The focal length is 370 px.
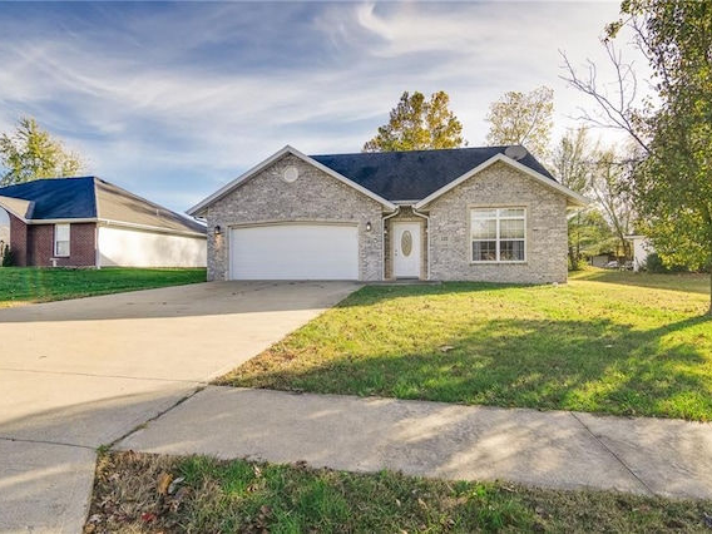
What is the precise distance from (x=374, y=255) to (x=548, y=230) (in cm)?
653

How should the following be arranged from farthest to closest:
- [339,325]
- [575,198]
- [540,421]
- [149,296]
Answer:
[575,198], [149,296], [339,325], [540,421]

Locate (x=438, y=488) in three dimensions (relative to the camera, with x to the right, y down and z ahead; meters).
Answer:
(0.47, 1.26, 2.11)

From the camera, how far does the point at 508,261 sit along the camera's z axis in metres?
13.9

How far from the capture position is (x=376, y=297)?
990 centimetres

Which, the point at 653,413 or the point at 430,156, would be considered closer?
the point at 653,413

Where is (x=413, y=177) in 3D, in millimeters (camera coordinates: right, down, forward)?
(2653, -4133, 17081)

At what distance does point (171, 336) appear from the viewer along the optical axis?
5.84 meters

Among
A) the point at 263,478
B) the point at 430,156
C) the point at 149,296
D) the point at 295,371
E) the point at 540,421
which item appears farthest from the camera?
the point at 430,156

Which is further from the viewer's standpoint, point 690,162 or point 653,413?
point 690,162

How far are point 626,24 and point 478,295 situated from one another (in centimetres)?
706

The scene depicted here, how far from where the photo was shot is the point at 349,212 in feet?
48.6

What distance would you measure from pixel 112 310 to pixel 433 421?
25.9ft

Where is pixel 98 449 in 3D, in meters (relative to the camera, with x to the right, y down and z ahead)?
(-1.73, 1.23, 2.56)

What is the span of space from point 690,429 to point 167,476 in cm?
378

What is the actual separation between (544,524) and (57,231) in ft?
85.3

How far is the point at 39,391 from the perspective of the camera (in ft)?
11.9

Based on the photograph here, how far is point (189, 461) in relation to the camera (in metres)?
2.39

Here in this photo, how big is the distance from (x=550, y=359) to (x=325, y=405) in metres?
2.94

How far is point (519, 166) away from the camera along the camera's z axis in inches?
523

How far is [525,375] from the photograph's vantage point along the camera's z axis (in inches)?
156

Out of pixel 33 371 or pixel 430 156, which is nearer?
pixel 33 371

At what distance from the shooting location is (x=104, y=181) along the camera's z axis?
2459cm
